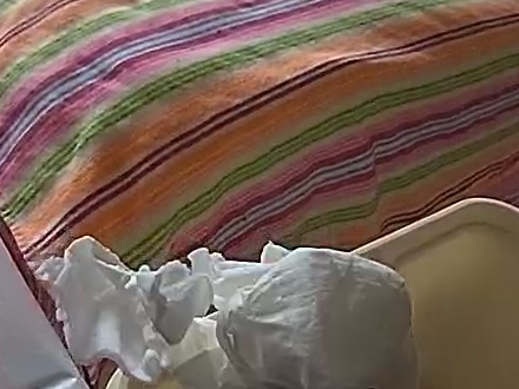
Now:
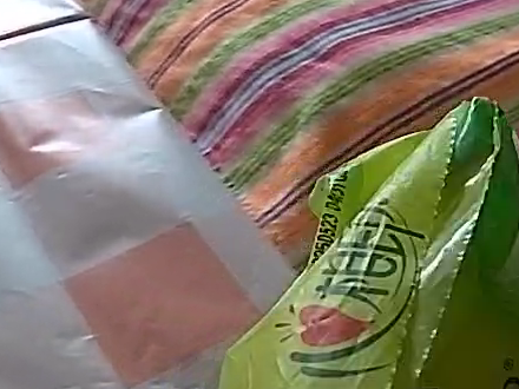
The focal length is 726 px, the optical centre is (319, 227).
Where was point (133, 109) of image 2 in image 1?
out of view
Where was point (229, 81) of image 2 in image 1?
[15, 103]
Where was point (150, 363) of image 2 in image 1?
out of view
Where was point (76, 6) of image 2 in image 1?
out of view
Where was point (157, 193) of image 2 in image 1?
out of view
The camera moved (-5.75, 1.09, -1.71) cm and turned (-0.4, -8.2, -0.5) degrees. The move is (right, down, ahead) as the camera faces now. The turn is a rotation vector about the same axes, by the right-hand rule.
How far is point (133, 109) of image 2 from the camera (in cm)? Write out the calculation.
Same point in image 1: out of view, so can't triangulate
Depth by eye ≈ 34.0 cm
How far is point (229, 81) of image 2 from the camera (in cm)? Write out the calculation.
Same point in image 1: (15, 103)
Lens distortion: too large to triangulate
Depth by eye ≈ 39.2 cm
